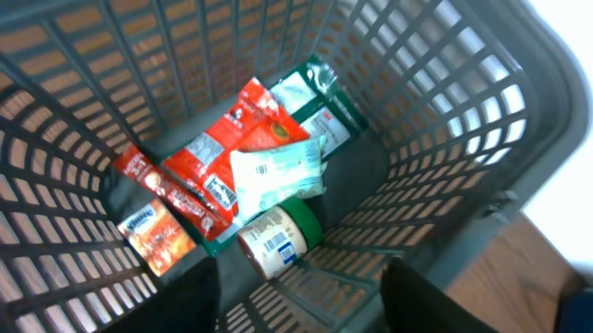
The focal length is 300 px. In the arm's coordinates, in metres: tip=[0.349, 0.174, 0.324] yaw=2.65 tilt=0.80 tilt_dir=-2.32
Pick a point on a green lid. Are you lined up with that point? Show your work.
Green lid: at (295, 207)
Spot straight below the gripper: (235, 265)
Error right in the image ≈ 0.062 m
Error up in the image ≈ 0.067 m
Image right, in the arm's axes = (cos(yaw), sin(yaw)) = (cos(2.65), sin(2.65)) = (-0.882, 0.472)
Image up, in the arm's axes = (-sin(yaw), cos(yaw)) = (-0.472, -0.882)
Move = error right × image right + error up × image up = 0.062 × (-0.882, 0.472) + 0.067 × (-0.472, -0.882) = (-0.086, -0.030) m
Goal = tip + move = (0.349, 0.174) + (-0.086, -0.030) = (0.263, 0.144) m
Distance to move = √((-0.086)² + (-0.030)²) = 0.091 m
Lined up (within 0.02 m)? 0.091 ≥ 0.02, so no
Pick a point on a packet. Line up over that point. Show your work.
Packet: at (153, 231)
Spot straight below the gripper: (235, 265)
Error right in the image ≈ -0.094 m
Error up in the image ≈ 0.036 m
Image right, in the arm's axes = (cos(yaw), sin(yaw)) = (cos(2.65), sin(2.65)) = (-0.882, 0.472)
Image up, in the arm's axes = (-sin(yaw), cos(yaw)) = (-0.472, -0.882)
Move = error right × image right + error up × image up = -0.094 × (-0.882, 0.472) + 0.036 × (-0.472, -0.882) = (0.066, -0.076) m
Goal = tip + move = (0.349, 0.174) + (0.066, -0.076) = (0.415, 0.098) m
Distance to move = √(0.066² + (-0.076)²) = 0.101 m
Lined up already (within 0.02 m)? 0.101 ≥ 0.02, so no
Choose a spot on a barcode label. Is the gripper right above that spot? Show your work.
Barcode label: at (225, 197)
Spot straight below the gripper: (235, 265)
Error right in the image ≈ -0.018 m
Error up in the image ≈ 0.079 m
Image right, in the arm's axes = (cos(yaw), sin(yaw)) = (cos(2.65), sin(2.65)) = (-0.882, 0.472)
Image up, in the arm's axes = (-sin(yaw), cos(yaw)) = (-0.472, -0.882)
Move = error right × image right + error up × image up = -0.018 × (-0.882, 0.472) + 0.079 × (-0.472, -0.882) = (-0.021, -0.078) m
Goal = tip + move = (0.349, 0.174) + (-0.021, -0.078) = (0.328, 0.096) m
Distance to move = √((-0.021)² + (-0.078)²) = 0.081 m
Lined up (within 0.02 m)? 0.081 ≥ 0.02, so no
